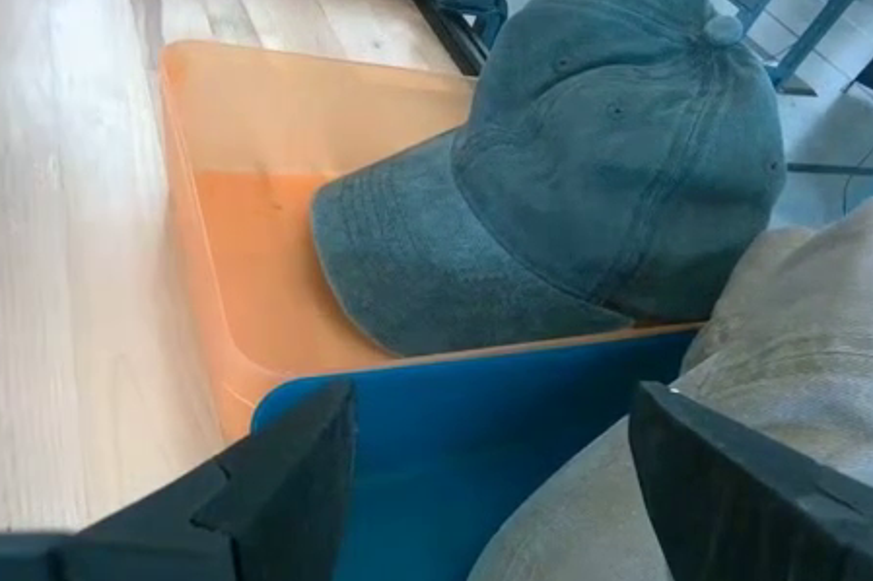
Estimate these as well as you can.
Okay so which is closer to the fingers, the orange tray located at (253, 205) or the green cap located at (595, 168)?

The green cap is closer.

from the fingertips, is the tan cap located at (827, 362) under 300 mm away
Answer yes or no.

Yes

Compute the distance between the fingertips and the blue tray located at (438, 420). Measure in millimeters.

I'd put it at 136 mm.

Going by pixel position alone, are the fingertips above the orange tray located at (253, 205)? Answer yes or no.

No.

